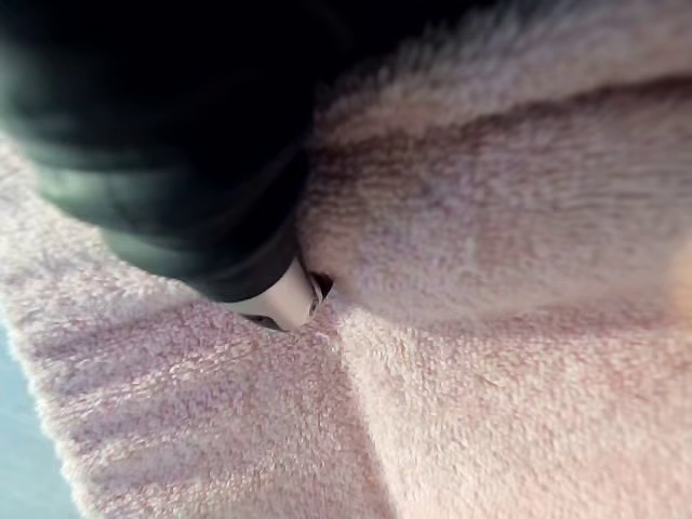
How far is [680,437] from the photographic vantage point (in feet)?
0.362

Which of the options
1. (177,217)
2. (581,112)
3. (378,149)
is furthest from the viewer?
(378,149)

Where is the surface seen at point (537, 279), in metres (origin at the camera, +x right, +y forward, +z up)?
(0.065, 0.106, -0.003)

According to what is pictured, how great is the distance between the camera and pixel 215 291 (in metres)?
0.086

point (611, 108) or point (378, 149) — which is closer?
point (611, 108)

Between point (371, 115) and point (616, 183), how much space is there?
0.060 meters

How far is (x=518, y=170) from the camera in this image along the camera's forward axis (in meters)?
0.085

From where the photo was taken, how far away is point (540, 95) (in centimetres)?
6.5

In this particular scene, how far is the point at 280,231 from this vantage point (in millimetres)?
70

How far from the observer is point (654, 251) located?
83 mm

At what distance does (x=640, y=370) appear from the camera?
108 mm

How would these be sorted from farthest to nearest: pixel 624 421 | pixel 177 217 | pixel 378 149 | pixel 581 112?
pixel 624 421 > pixel 378 149 > pixel 581 112 > pixel 177 217

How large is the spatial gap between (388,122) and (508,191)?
0.038 metres

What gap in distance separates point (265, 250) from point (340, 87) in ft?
0.119

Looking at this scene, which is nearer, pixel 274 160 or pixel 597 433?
pixel 274 160

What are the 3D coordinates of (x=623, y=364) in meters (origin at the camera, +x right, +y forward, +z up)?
(0.097, 0.110, -0.032)

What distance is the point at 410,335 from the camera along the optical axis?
108 millimetres

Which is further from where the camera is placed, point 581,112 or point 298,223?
point 298,223

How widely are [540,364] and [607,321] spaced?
2.6 centimetres

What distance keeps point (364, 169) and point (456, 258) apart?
1.58 inches

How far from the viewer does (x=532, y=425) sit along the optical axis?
0.120m

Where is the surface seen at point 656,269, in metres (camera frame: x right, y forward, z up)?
(0.089, 0.090, 0.000)

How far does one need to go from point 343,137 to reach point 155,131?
2.37 inches
